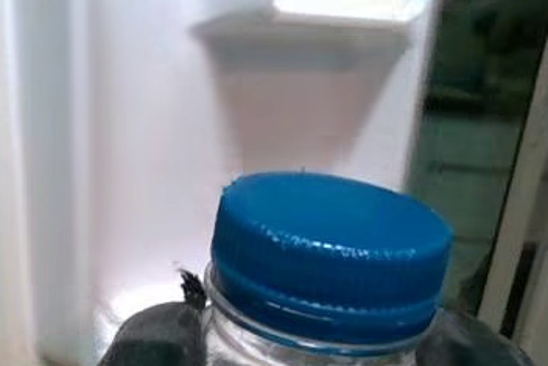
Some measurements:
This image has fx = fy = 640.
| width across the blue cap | 2.8 centimeters |
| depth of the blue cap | 6.8 centimeters |
